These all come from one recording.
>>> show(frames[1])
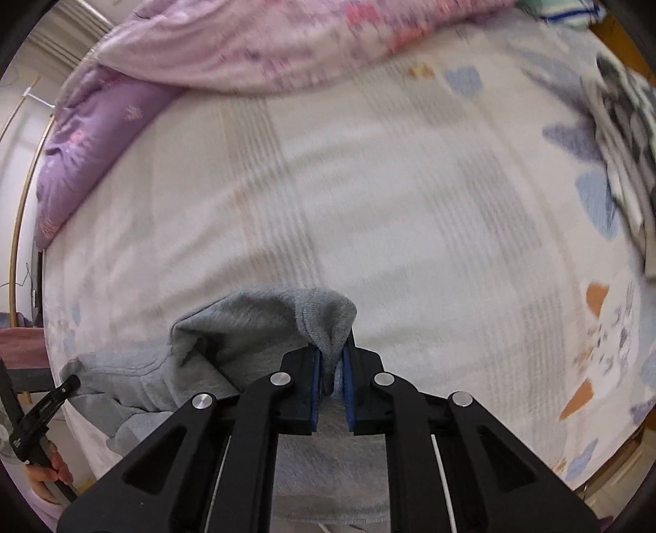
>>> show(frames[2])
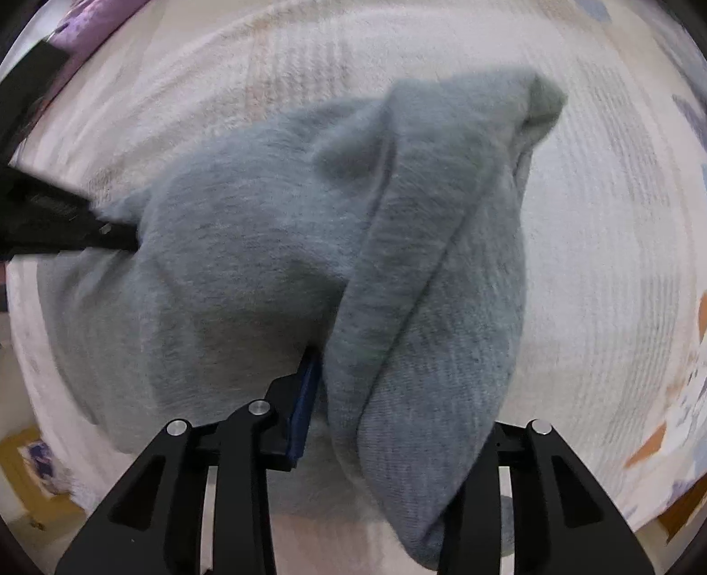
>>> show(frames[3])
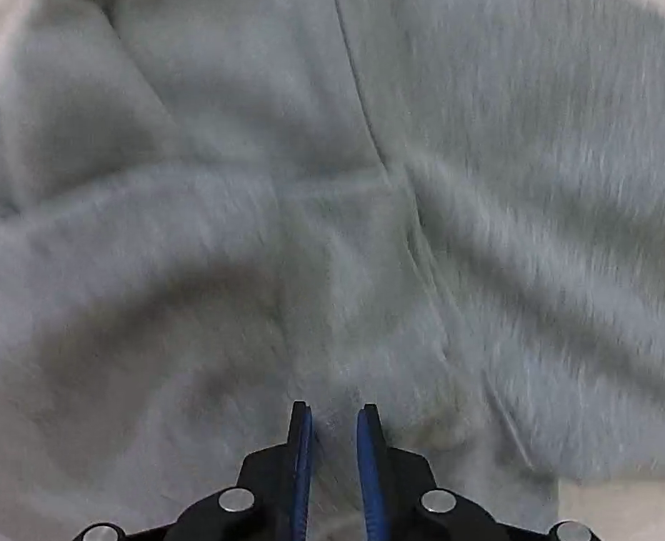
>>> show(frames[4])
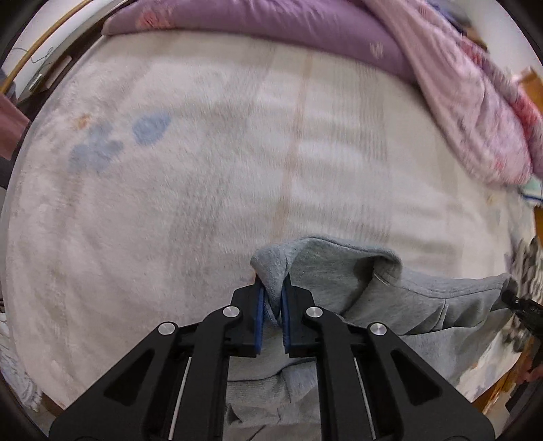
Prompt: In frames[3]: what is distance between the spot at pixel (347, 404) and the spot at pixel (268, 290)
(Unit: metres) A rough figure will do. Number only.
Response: 0.04

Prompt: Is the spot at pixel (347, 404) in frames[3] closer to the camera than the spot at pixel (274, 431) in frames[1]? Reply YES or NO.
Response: NO

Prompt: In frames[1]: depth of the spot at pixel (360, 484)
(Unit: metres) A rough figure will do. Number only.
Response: 0.16

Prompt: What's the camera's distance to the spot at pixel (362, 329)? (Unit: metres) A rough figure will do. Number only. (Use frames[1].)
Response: 0.20

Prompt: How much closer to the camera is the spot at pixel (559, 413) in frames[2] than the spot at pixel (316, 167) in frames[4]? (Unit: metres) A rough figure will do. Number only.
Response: 0.11

